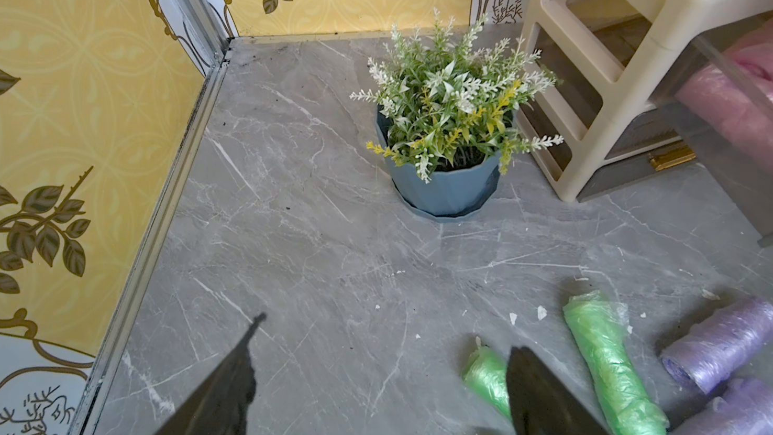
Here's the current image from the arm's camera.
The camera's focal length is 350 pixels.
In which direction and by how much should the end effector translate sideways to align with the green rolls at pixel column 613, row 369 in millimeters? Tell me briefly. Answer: Around 204 mm right.
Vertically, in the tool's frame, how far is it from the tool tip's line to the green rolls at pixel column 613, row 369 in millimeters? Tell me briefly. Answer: Approximately 192 mm down.
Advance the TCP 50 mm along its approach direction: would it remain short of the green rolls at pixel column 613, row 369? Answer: yes
